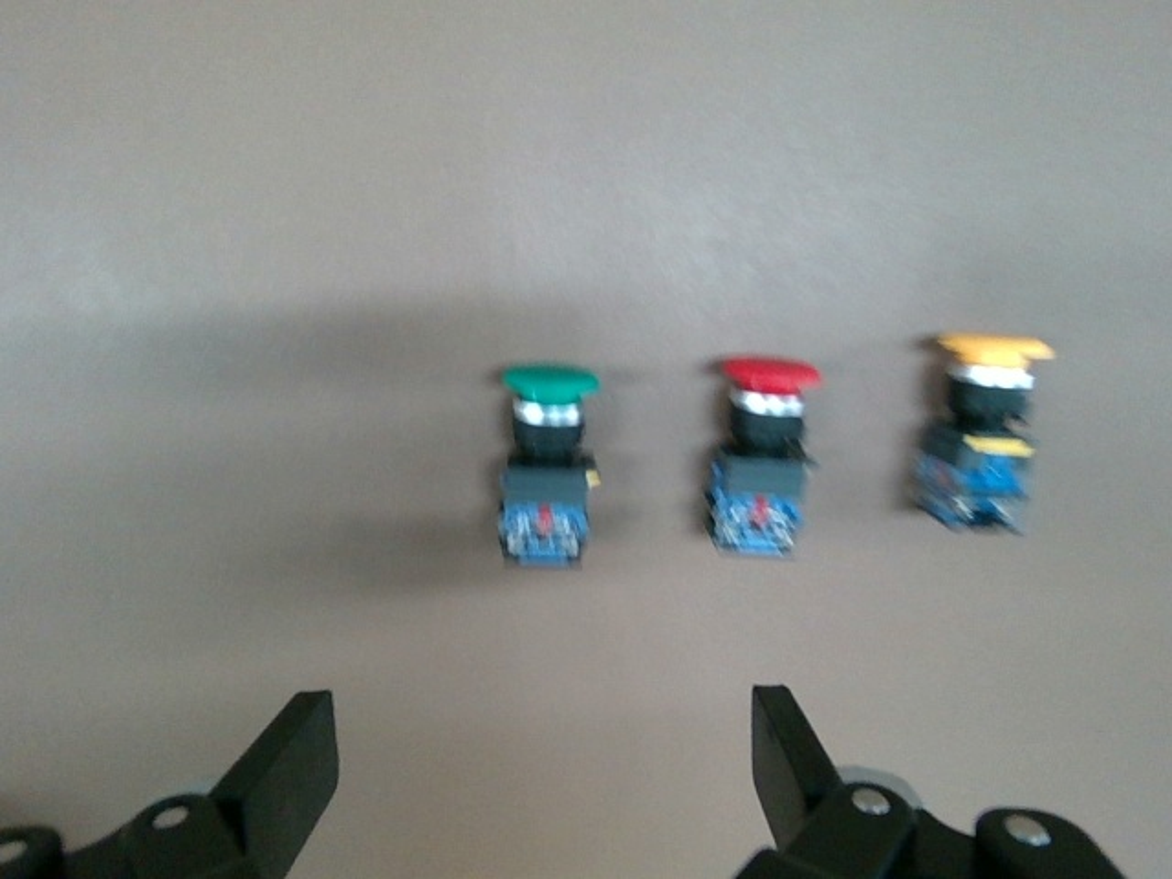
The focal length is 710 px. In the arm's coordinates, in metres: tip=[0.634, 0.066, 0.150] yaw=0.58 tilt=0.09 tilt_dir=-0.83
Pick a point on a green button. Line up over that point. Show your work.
Green button: pixel (546, 464)
Where the gripper would land: (555, 531)
Gap right in the image ~ -0.003 m
Gap up in the image ~ 0.026 m
Image right, in the arm's axes = (cos(yaw), sin(yaw)) = (cos(0.58), sin(0.58)) = (0.836, 0.548)
Image up, in the arm's axes = (-sin(yaw), cos(yaw)) = (-0.548, 0.836)
Move = gap right * image right + gap up * image up = -0.003 * (0.836, 0.548) + 0.026 * (-0.548, 0.836) = (-0.017, 0.020) m
New position = tip + move = (0.634, 0.066) + (-0.017, 0.020) = (0.617, 0.086) m
Distance to move = sqrt((-0.017)**2 + 0.020**2) = 0.026 m
Already lined up (within 0.02 m)? 0.026 >= 0.02, so no
